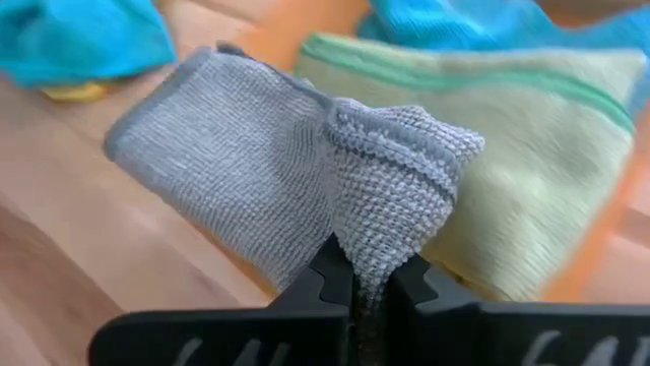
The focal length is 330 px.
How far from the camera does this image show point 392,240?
3.08 inches

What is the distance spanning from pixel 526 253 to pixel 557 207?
0.021 meters

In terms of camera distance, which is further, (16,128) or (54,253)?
(16,128)

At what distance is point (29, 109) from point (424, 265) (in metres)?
0.371

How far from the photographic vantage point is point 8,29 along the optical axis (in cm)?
27.7

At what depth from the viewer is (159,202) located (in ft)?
0.735

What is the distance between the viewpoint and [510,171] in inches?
4.79

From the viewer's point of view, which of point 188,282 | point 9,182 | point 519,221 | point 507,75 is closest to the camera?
point 519,221

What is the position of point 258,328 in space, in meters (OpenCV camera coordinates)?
(-0.008, 0.015, 0.035)

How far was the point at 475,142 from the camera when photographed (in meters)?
0.092

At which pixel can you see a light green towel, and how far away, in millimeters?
(508,143), 127 millimeters

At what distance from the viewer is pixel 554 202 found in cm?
11.6

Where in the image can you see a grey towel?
(224, 153)

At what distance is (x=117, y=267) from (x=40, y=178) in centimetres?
11.6

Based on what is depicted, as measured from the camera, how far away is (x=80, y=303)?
201mm

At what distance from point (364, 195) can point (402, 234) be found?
0.013 metres

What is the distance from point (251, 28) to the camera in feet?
0.941

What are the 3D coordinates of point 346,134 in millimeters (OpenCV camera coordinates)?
(5, -13, 87)

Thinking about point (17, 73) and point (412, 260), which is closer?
point (412, 260)
